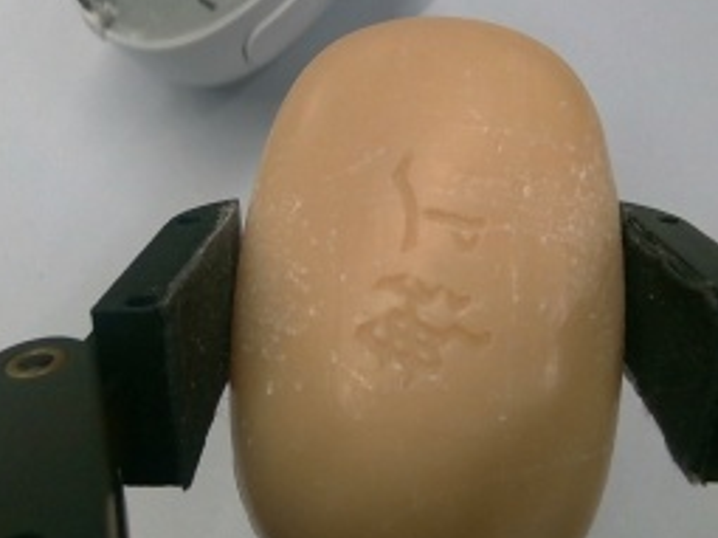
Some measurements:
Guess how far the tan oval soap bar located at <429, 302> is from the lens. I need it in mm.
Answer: 73
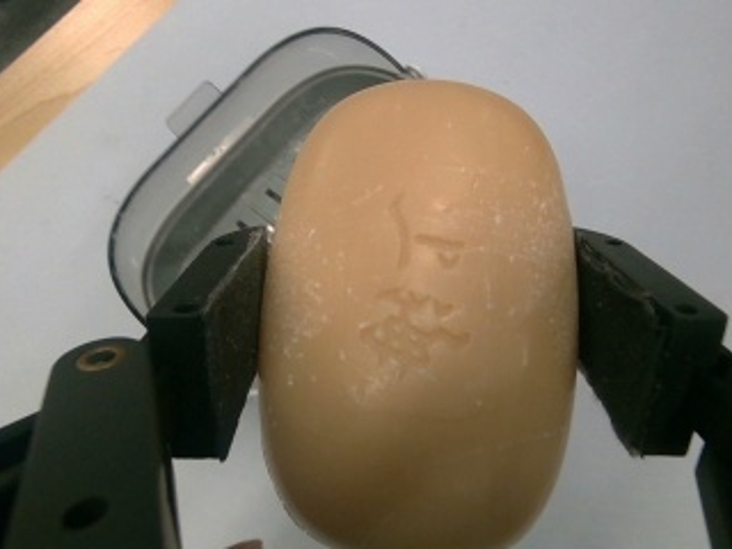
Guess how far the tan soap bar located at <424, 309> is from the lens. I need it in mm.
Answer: 73
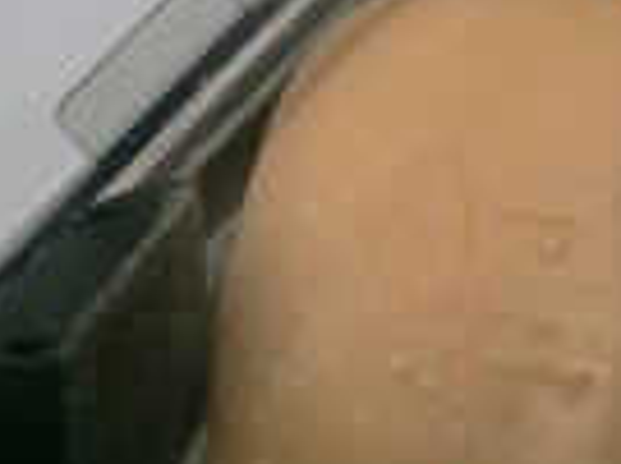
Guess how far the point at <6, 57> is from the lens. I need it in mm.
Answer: 174
